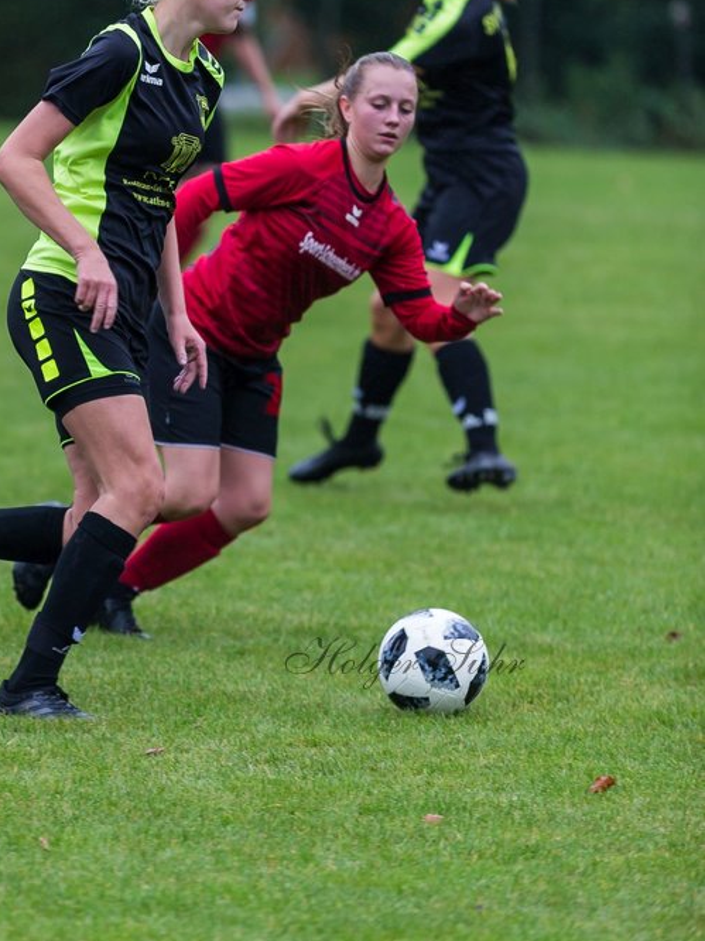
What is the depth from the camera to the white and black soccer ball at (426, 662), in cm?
1169.5
